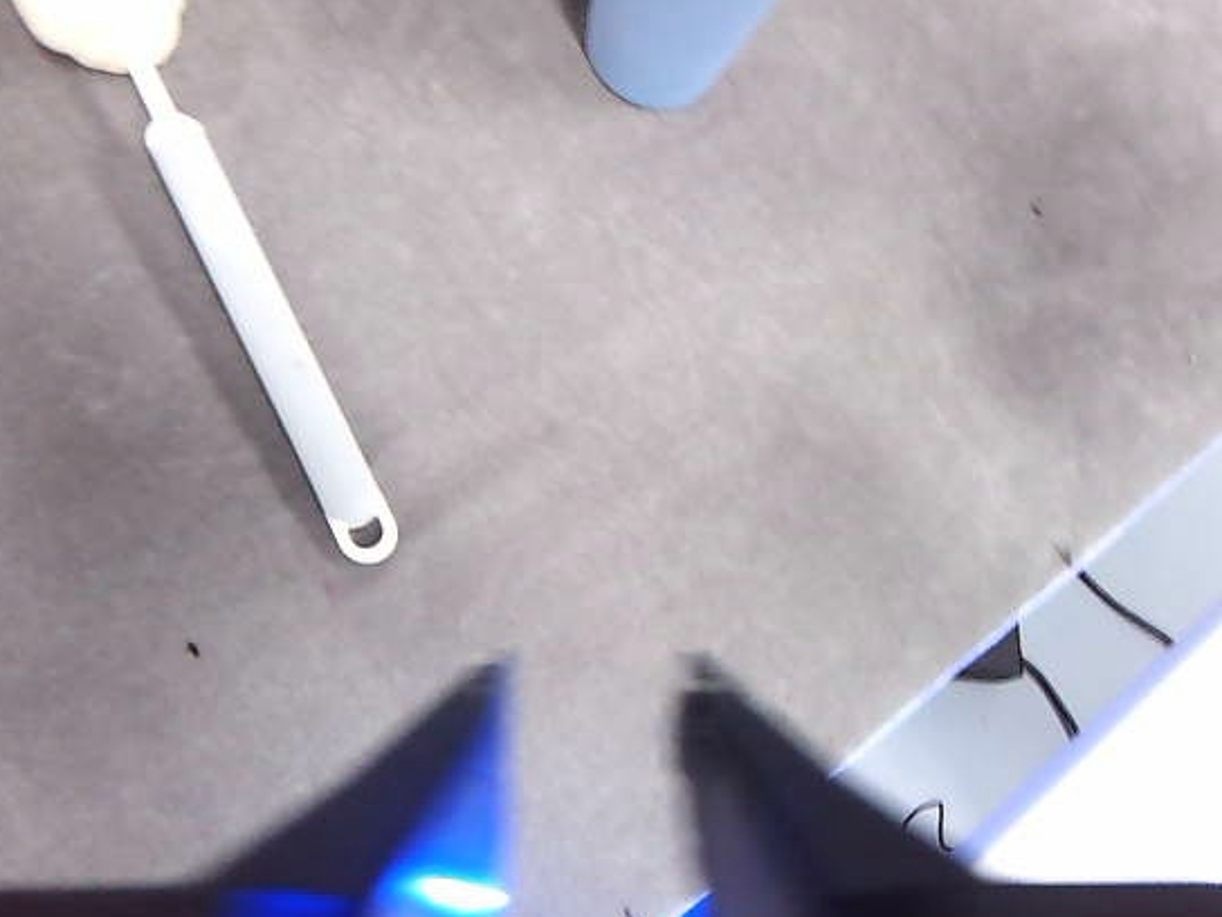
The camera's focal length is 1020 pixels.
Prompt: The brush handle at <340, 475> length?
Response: 172 mm

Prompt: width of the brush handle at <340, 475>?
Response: 18 mm

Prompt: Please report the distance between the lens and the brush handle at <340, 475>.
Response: 329 mm

